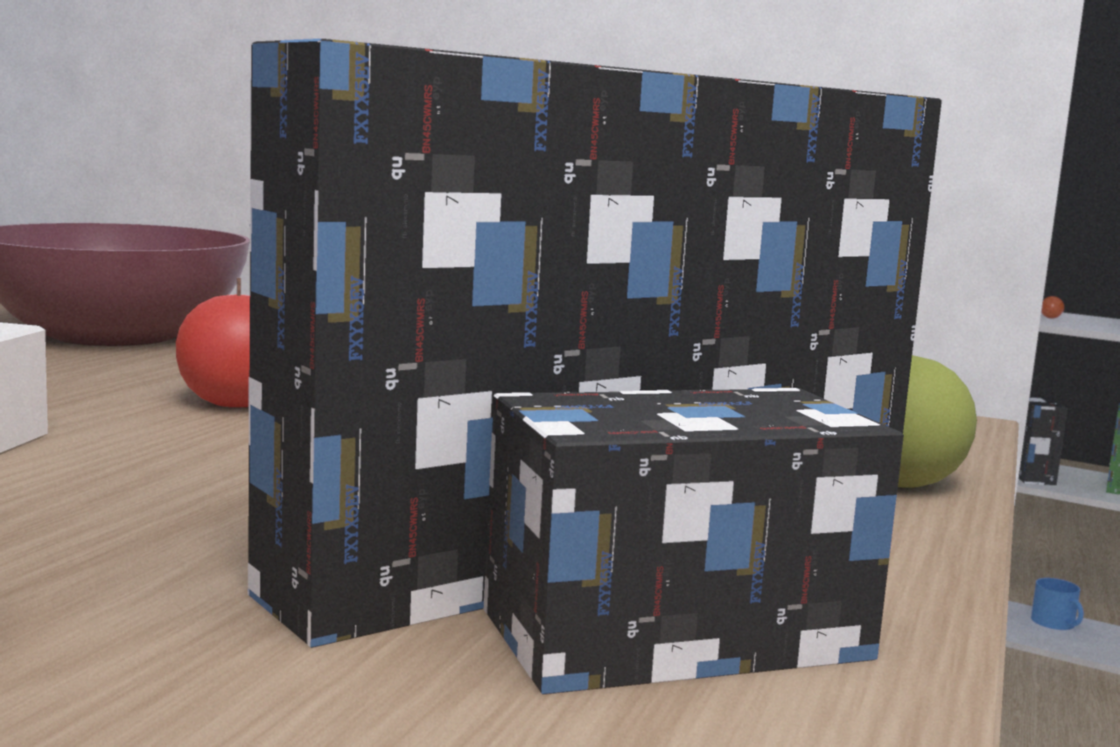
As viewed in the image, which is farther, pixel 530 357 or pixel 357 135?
pixel 530 357

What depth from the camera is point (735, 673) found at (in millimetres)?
389

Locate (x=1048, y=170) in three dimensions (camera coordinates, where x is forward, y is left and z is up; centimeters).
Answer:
(105.1, -42.2, 17.6)

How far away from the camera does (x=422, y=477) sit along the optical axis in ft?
1.323

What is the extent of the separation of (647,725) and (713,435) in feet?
0.290

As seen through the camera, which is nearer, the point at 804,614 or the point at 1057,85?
the point at 804,614

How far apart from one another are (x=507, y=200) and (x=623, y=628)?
0.143 meters

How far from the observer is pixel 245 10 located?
130.9 cm

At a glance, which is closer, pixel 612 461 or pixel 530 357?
pixel 612 461

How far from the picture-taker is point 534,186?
0.408 m

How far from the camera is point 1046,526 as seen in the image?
316.0 centimetres

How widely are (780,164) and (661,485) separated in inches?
6.63

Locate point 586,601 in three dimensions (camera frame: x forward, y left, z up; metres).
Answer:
(0.366, -0.008, -0.069)

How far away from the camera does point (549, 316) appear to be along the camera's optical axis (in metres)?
0.422

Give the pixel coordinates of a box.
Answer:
(686, 534)

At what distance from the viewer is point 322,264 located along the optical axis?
36.7 centimetres

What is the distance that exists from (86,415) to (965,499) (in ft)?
1.519

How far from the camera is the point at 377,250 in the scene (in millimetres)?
377
